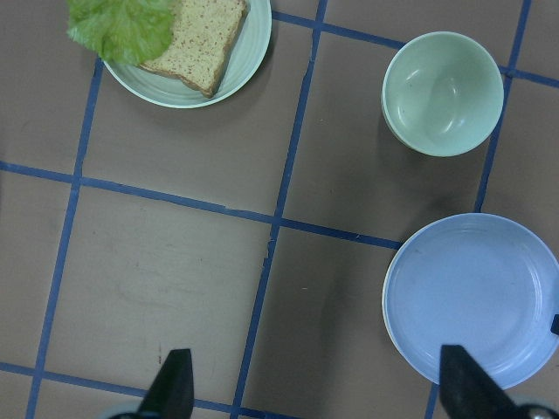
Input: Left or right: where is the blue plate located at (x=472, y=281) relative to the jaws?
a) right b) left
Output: a)
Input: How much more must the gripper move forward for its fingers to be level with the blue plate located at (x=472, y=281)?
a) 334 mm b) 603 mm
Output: a)
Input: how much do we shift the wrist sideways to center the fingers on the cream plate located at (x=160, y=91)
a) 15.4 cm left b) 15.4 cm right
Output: a)
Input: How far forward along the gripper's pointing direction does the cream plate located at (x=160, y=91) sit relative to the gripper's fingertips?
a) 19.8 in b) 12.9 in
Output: b)
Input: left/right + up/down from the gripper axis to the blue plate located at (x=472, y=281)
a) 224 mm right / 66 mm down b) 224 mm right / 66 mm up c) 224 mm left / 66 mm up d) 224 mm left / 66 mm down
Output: a)
